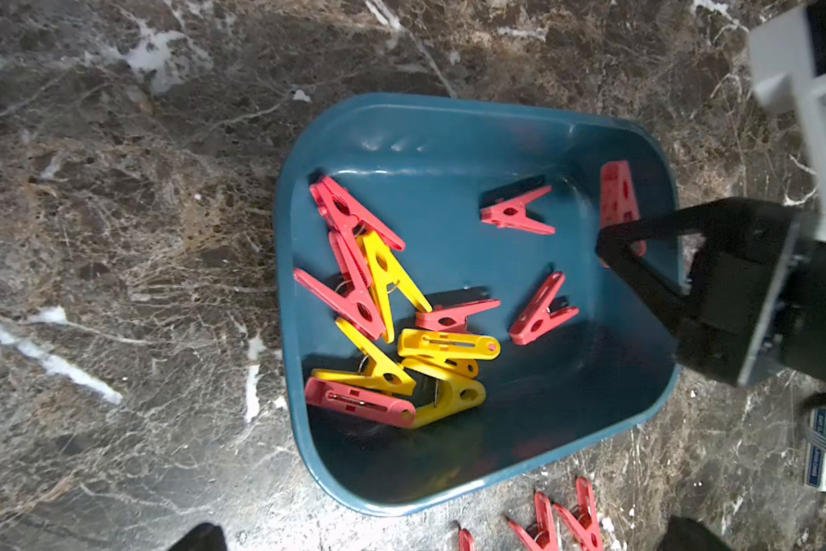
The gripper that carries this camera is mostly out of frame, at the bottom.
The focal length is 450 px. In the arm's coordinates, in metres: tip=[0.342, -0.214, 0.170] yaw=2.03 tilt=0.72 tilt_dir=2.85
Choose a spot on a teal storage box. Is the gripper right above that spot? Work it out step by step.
Teal storage box: at (433, 140)
Where the gripper would land: (284, 402)
Gap right in the picture ≈ 0.067 m
Gap up in the picture ≈ 0.126 m
Picture right, in the arm's axes = (cos(yaw), sin(yaw)) = (cos(2.03), sin(2.03)) = (-0.443, 0.896)
Picture up, in the arm's axes = (-sin(yaw), cos(yaw)) = (-0.896, -0.443)
Move = gap right * picture right + gap up * picture up = 0.067 * (-0.443, 0.896) + 0.126 * (-0.896, -0.443) = (-0.143, 0.004) m
Target = tip + move = (0.342, -0.214) + (-0.143, 0.004) = (0.199, -0.210) m
Length of the move = sqrt((-0.143)^2 + 0.004^2) = 0.143 m
Lined up (within 0.02 m)? 0.143 >= 0.02, so no
